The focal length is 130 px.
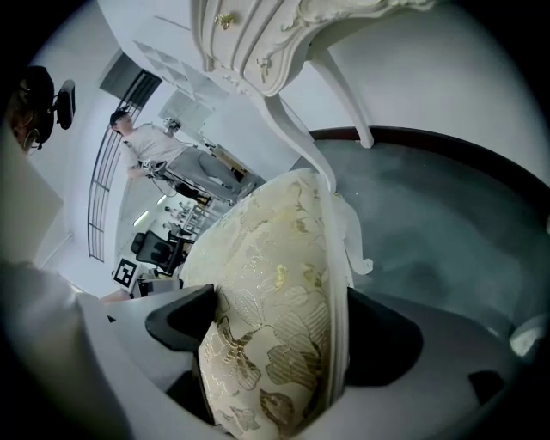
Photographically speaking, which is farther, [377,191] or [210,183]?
[210,183]

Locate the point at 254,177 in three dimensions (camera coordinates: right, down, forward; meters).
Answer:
(-0.294, -0.632, 1.761)

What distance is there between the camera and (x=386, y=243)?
361 mm

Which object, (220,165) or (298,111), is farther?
(220,165)

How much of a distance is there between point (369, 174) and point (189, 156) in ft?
4.728

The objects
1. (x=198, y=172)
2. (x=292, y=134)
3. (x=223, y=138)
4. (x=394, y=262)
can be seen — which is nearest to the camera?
(x=394, y=262)

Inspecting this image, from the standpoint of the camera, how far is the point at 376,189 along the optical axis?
46.6cm

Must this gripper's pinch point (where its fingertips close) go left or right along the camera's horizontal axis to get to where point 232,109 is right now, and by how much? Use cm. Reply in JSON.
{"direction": "left", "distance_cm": 30.1}

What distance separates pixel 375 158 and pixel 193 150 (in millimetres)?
1506

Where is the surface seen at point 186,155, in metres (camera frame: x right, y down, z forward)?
(-0.857, -0.643, 1.016)

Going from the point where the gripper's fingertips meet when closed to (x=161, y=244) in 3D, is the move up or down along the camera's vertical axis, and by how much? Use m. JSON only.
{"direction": "down", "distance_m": 0.302}

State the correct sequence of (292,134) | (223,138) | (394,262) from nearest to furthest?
(394,262)
(292,134)
(223,138)

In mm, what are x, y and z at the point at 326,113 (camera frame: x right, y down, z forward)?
(331, -717, 671)

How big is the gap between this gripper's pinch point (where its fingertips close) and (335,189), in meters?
0.630

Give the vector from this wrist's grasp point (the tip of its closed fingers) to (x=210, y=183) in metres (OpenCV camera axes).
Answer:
(-0.659, -0.452, 1.120)

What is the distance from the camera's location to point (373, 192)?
473 millimetres

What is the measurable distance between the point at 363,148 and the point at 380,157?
0.510 feet

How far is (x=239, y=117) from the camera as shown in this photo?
77.4cm

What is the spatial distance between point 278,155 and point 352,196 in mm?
732

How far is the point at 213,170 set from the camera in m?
1.247

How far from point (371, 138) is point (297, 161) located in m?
0.651

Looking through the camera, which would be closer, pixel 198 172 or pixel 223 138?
pixel 223 138

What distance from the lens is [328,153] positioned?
823 mm

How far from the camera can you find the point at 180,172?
1.045m

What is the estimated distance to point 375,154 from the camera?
0.526m

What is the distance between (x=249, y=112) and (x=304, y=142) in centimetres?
69.3

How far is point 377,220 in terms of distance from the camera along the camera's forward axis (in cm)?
41.8
